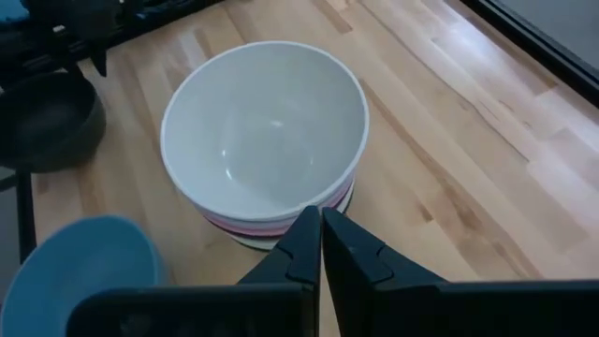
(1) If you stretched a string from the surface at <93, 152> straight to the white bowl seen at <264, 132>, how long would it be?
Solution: 30.3 cm
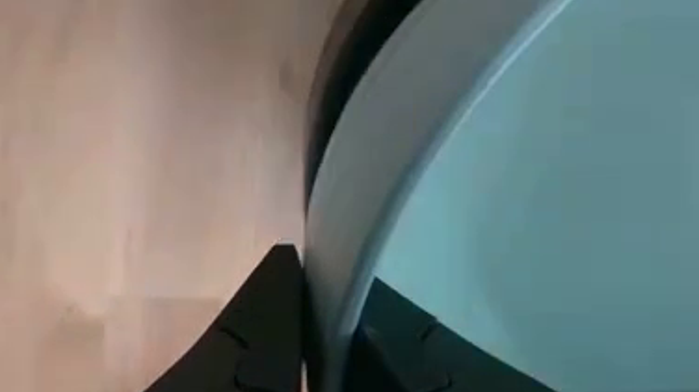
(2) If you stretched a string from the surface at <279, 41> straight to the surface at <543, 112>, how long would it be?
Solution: 9.1 cm
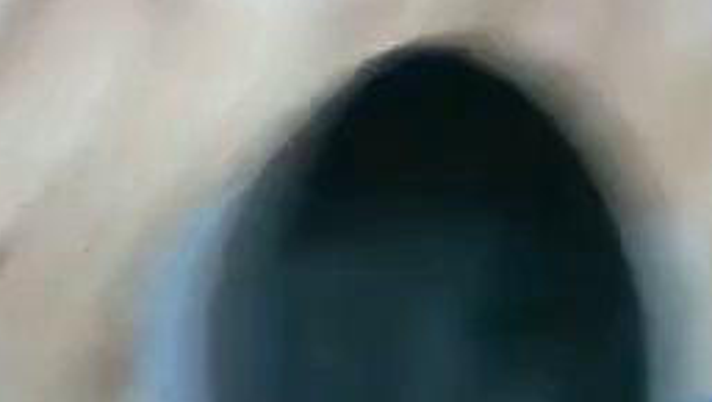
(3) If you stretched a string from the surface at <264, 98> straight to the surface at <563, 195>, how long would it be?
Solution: 18.1 cm
